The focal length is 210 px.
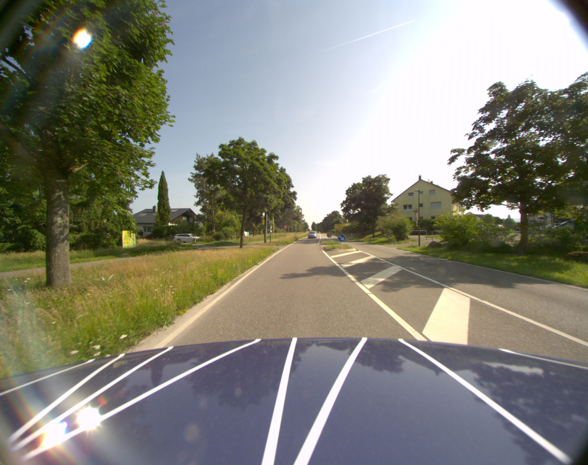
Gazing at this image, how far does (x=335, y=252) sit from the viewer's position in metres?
15.3

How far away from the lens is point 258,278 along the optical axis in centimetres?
761

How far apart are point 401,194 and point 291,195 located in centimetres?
3139

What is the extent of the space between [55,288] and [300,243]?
22.4 metres

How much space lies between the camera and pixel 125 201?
6020 mm

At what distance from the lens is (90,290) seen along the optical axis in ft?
17.0

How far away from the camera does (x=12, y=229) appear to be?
13.0 meters

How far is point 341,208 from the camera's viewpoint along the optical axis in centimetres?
4141

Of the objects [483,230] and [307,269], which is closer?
[307,269]

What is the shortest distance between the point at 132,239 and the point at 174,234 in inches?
823

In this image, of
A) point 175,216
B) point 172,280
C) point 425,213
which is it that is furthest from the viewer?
point 175,216

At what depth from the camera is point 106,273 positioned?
6834 mm

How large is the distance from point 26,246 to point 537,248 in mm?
29376

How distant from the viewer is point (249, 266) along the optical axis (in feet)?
30.8

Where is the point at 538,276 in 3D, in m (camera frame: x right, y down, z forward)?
(8.07, 1.39, 6.85)

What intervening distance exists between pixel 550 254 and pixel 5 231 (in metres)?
30.5

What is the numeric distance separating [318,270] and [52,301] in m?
7.48

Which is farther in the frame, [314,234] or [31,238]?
[314,234]

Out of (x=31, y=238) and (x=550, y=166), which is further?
(x=31, y=238)

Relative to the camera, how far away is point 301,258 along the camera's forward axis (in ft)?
41.0

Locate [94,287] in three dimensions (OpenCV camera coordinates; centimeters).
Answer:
(-530, 139, 546)

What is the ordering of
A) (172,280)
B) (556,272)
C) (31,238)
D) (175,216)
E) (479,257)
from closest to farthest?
(172,280) < (556,272) < (479,257) < (31,238) < (175,216)

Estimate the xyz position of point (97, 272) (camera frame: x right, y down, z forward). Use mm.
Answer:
(-6573, 1249, 6871)
